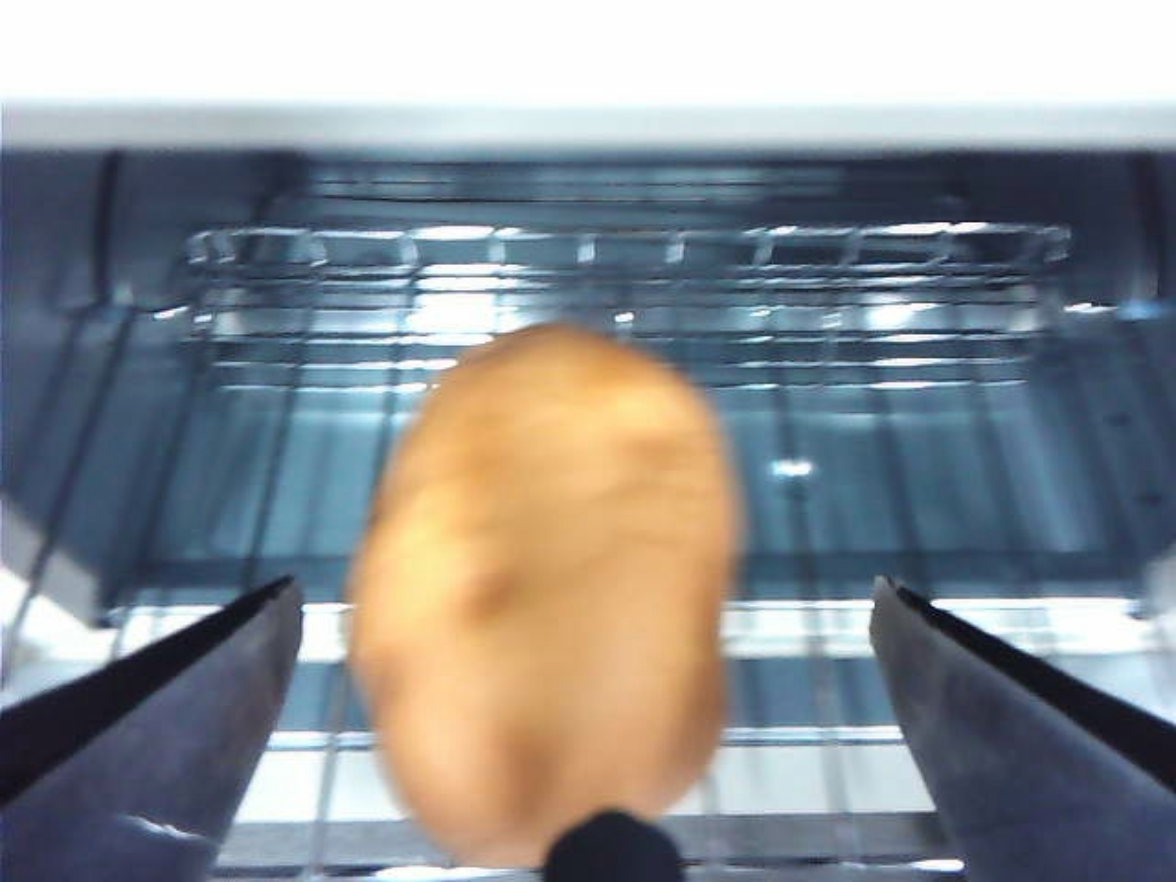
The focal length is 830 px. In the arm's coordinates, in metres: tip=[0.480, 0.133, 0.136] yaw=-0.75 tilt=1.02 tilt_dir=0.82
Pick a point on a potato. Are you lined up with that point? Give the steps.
Potato: at (554, 588)
Where the gripper would land if lowered vertically: (601, 604)
Offset right in the picture ≈ -0.008 m
Offset up in the picture ≈ 0.002 m
Picture right, in the arm's axes = (cos(yaw), sin(yaw)) = (cos(-0.75), sin(-0.75)) = (0.732, -0.682)
Picture up, in the arm's axes = (-sin(yaw), cos(yaw)) = (0.682, 0.732)
Move = offset right · picture right + offset up · picture up = -0.008 · (0.732, -0.682) + 0.002 · (0.682, 0.732) = (-0.004, 0.007) m
New position = tip + move = (0.480, 0.133) + (-0.004, 0.007) = (0.476, 0.140) m
Distance to move = √((-0.004)² + 0.007²) = 0.008 m
Lined up (within 0.02 m)? 0.008 < 0.02, so yes
